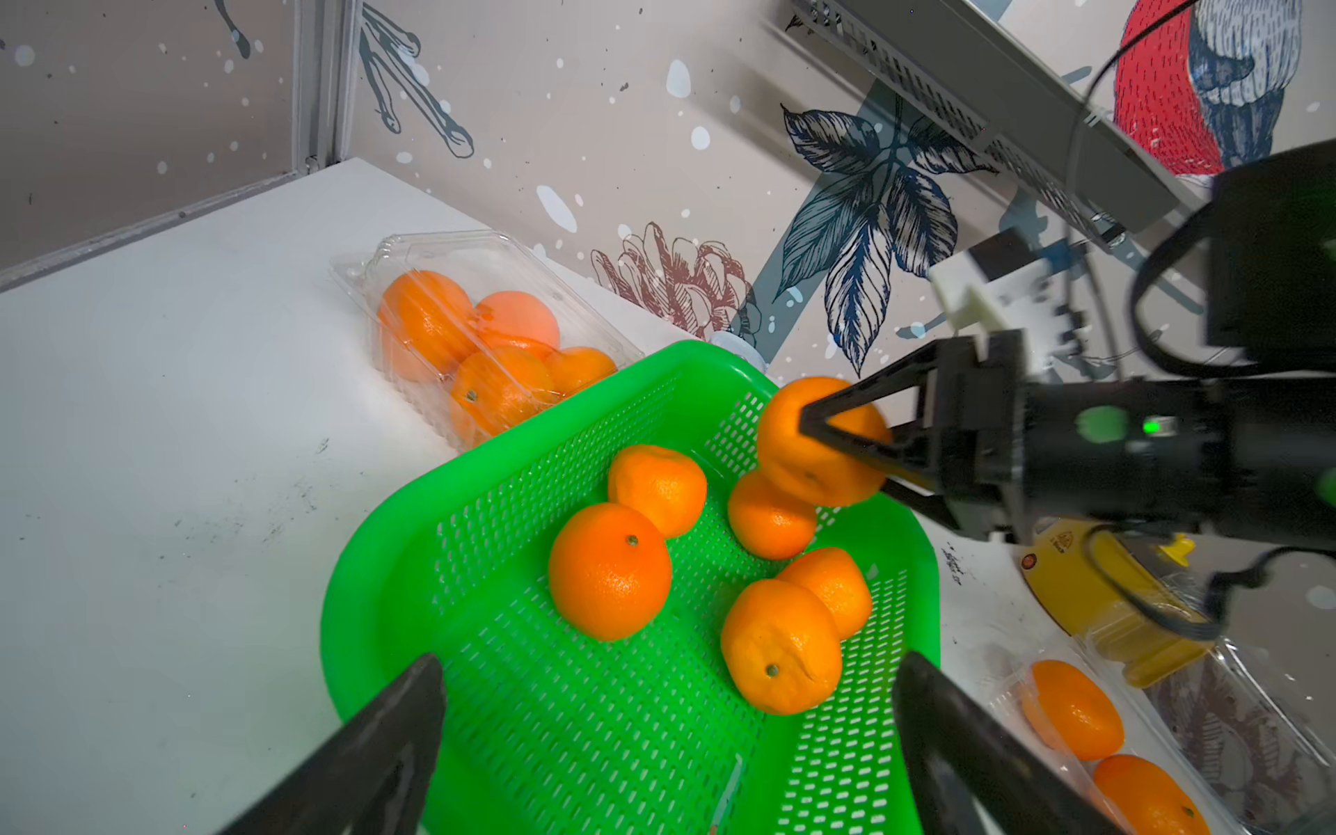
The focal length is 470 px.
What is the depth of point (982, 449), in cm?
19.2
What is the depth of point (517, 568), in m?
0.30
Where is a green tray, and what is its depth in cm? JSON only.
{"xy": [595, 737], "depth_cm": 25.8}
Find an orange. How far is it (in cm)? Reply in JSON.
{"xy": [609, 566], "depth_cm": 26.5}
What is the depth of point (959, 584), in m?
0.55
